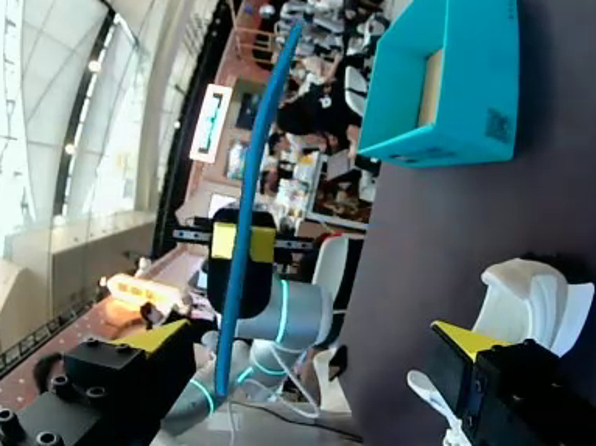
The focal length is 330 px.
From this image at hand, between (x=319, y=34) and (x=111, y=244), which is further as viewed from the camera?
(x=111, y=244)

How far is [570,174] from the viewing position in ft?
0.91

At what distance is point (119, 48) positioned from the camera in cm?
509.3

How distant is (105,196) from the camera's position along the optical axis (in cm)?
599.7

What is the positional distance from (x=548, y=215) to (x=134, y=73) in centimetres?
719.3

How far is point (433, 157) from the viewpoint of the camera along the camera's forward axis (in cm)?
53.8

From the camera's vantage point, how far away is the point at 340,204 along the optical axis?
2902 mm

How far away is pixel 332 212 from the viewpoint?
2843 millimetres

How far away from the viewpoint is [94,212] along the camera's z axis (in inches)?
226.39

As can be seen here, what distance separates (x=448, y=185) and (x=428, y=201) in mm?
79

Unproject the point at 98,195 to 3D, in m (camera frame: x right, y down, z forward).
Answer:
(-4.056, -0.524, 5.776)

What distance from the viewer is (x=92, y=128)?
17.043 feet

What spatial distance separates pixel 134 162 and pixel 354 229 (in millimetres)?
5842

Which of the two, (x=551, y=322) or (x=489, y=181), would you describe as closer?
(x=551, y=322)

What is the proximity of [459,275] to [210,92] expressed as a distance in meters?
7.60

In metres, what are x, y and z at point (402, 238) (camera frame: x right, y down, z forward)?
(0.240, 0.037, 0.732)

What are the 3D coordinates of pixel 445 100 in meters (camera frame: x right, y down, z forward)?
(0.186, -0.154, 0.364)

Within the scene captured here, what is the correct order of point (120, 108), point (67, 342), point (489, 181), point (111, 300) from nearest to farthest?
point (489, 181)
point (67, 342)
point (111, 300)
point (120, 108)

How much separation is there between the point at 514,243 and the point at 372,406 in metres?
0.51

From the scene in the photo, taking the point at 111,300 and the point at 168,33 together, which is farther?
the point at 168,33

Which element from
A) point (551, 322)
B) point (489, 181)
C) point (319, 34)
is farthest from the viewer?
point (319, 34)

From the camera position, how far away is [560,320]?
223 mm

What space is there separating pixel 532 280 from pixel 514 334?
0.183ft
